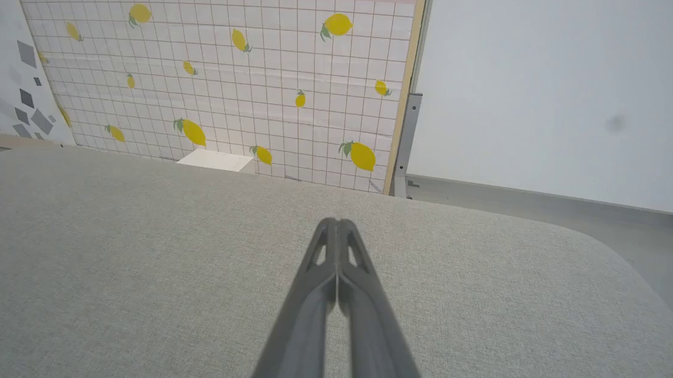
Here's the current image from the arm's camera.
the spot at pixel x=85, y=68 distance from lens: 97 cm
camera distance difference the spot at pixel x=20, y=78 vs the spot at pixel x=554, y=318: 76 cm
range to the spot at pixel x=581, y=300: 30 cm
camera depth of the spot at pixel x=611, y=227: 104 cm
